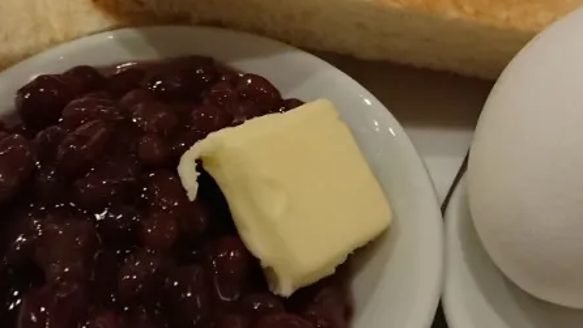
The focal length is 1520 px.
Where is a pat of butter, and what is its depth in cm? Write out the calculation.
Pixel: (294, 191)
Opposite edges: (212, 132), (358, 245)
Size in the image = sqrt((358 - 212)**2 + (245 - 132)**2) = 185 px
Real size ~ 2.8 cm
Distance from the camera = focal length * real size / size in the image = 1520 * 2.8 / 185 = 23.0 cm
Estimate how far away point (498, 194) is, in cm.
22.6
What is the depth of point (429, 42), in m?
0.270
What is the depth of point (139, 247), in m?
0.223
